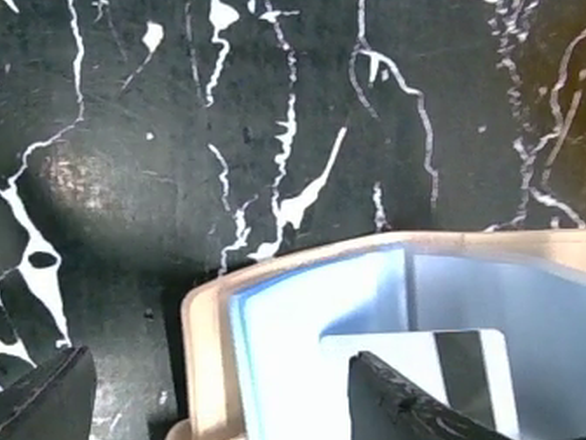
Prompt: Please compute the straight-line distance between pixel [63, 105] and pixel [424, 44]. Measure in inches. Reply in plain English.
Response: Just about 4.6 inches.

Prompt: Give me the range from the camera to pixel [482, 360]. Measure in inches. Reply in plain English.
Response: Maybe 7.7 inches.

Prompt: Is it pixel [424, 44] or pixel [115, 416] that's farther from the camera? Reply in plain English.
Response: Pixel [424, 44] is the farther one.

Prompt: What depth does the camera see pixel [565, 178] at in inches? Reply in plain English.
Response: Roughly 10.4 inches from the viewpoint.

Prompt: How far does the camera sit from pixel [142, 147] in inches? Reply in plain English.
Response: About 7.2 inches.

